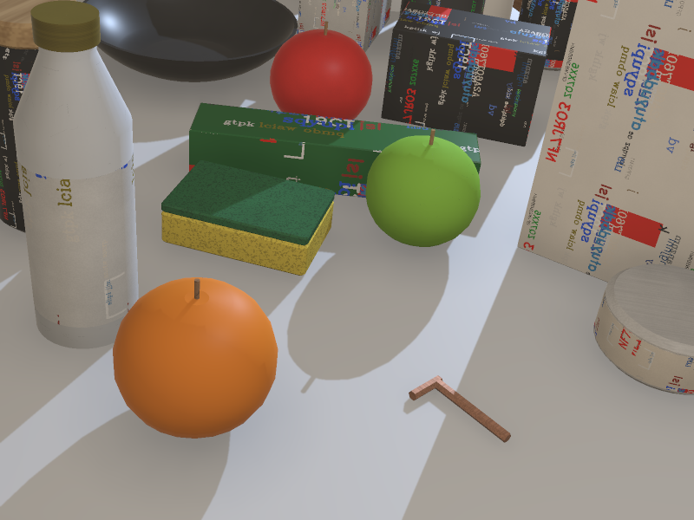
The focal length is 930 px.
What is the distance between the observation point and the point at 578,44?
0.54 m

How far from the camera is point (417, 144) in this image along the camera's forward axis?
588 mm

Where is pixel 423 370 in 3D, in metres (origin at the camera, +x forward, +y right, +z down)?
(0.516, 0.043, 0.061)

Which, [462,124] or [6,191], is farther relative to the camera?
[462,124]

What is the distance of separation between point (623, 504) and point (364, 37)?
53.3 centimetres

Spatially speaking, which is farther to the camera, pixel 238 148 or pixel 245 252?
pixel 238 148

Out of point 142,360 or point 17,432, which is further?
point 17,432

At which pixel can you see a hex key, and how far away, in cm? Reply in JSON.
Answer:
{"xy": [461, 404], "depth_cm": 49.1}

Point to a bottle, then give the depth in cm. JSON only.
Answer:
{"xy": [76, 182], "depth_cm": 44.3}

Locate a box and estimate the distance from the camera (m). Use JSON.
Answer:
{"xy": [465, 72], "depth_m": 0.728}

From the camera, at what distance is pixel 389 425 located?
0.48 metres

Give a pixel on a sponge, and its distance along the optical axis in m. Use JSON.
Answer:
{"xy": [248, 217], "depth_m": 0.571}

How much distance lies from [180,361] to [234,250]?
6.78 inches

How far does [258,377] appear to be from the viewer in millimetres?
431

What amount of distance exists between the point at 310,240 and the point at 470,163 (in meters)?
0.12

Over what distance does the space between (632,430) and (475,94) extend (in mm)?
331

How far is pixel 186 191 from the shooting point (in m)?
0.59

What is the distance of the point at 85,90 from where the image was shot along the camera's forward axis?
0.43m

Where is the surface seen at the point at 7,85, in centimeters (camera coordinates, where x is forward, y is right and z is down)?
(52.0, -19.0, -9.8)

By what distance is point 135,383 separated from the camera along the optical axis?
0.42 m

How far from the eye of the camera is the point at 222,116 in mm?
657
